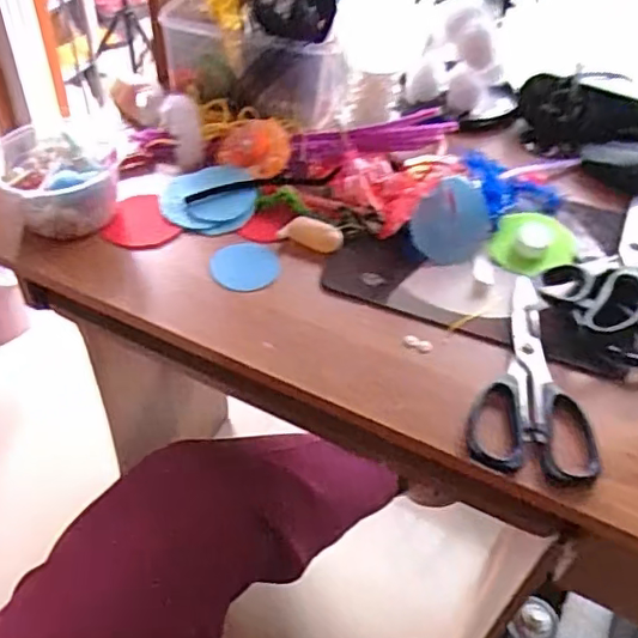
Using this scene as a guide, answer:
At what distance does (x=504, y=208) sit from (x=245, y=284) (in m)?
0.237

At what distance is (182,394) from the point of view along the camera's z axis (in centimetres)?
92.7

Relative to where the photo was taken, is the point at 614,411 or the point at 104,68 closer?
the point at 614,411

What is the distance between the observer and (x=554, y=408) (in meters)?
0.486

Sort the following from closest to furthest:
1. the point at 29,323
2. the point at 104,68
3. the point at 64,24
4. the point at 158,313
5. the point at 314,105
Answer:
the point at 158,313, the point at 314,105, the point at 29,323, the point at 64,24, the point at 104,68

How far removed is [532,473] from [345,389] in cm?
13.5

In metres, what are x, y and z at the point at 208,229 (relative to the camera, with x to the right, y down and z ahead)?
(-0.100, -0.081, 0.601)

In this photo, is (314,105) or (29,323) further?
(29,323)

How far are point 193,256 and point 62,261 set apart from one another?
4.42 inches

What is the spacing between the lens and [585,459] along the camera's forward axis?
0.455 meters

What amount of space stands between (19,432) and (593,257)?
1.118 m

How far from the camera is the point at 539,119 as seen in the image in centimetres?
72.7

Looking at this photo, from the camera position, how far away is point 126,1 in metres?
1.971

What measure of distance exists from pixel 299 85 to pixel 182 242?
22.3cm

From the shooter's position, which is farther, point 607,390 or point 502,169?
point 502,169

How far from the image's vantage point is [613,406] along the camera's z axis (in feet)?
1.658

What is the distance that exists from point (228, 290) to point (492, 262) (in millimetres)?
225

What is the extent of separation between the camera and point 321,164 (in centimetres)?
65.8

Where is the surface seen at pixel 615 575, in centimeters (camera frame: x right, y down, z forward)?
(21.9, 19.0, 51.4)

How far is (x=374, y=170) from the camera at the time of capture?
0.617 metres

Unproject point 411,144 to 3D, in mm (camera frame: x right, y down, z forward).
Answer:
(89, -172, 674)

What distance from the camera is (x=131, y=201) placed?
62.1cm

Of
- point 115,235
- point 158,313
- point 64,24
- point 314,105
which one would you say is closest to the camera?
point 158,313
